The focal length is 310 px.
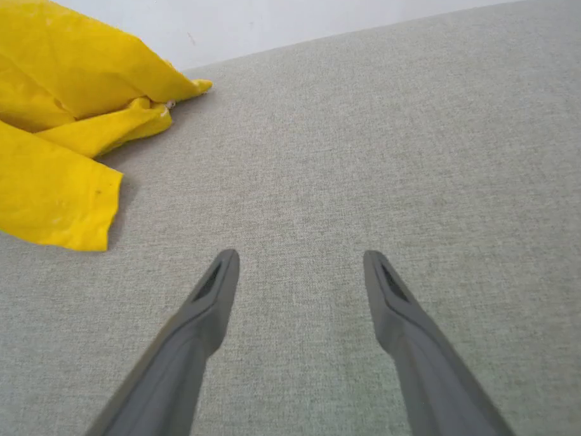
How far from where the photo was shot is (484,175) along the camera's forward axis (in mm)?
167

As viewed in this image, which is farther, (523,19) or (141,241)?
(523,19)

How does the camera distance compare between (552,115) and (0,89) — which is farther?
(0,89)

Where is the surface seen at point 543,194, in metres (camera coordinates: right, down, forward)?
(0.128, -0.012, 0.152)

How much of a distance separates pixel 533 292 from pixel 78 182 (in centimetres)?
26.7

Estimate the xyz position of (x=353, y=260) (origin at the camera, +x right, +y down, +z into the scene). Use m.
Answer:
(0.031, 0.021, 0.155)

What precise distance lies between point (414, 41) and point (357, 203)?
21.6 cm

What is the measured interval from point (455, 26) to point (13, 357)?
0.435 meters

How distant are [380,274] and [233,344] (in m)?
0.087

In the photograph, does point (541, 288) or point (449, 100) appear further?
point (449, 100)

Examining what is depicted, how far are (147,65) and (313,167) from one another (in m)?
0.156

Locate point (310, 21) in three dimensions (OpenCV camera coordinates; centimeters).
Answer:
(3.0, -30.8, 49.0)

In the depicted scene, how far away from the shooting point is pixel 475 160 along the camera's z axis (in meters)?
0.175

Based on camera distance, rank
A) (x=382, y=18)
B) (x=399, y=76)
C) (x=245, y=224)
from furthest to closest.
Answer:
1. (x=382, y=18)
2. (x=399, y=76)
3. (x=245, y=224)

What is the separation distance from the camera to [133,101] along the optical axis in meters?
0.255

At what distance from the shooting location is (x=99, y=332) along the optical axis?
0.167 m

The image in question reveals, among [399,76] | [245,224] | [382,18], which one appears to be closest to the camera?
[245,224]

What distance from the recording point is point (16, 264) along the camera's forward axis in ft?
0.685

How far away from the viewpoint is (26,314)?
18.5 centimetres

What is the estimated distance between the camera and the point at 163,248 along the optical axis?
18.6 cm

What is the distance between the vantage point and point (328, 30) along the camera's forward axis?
497 millimetres

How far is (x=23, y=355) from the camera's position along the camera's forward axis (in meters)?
0.172

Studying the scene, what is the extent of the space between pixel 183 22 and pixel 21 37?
1.144ft
